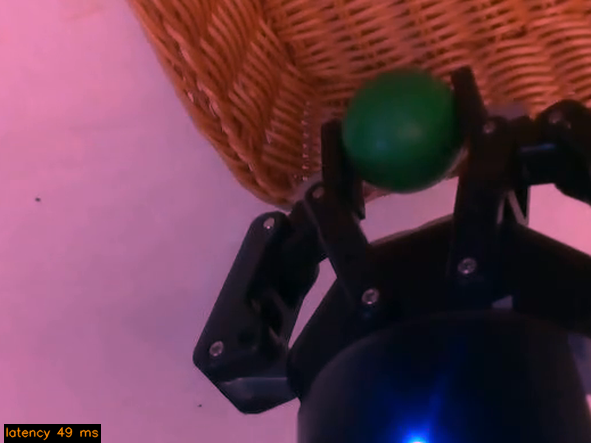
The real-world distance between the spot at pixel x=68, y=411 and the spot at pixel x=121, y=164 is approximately 218 mm.
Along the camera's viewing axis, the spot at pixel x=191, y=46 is 266 mm out.
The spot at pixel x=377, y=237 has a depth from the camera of 375 mm.
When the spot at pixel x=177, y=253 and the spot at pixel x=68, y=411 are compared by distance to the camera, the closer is the spot at pixel x=177, y=253.
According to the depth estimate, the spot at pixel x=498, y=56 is 293 mm from the camera.
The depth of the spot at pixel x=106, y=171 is 368 mm.
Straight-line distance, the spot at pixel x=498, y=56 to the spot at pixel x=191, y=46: 128 mm.
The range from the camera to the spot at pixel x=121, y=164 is 364 mm.
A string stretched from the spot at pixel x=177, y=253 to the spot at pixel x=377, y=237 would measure 114 mm.
